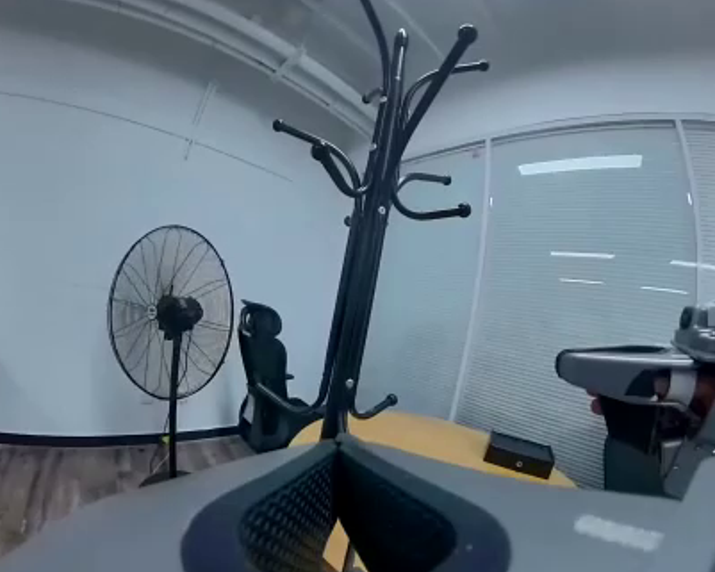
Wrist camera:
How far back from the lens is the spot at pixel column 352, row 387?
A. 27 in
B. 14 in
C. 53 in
B

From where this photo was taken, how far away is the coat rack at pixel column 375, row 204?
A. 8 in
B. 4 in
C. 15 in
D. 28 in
C

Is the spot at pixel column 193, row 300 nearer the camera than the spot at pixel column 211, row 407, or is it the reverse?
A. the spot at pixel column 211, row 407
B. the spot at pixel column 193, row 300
B

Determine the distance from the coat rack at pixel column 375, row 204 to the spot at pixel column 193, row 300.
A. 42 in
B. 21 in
A

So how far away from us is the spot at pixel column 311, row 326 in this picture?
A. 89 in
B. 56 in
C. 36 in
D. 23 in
A

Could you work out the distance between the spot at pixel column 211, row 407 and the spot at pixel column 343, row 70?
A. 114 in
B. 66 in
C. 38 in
A

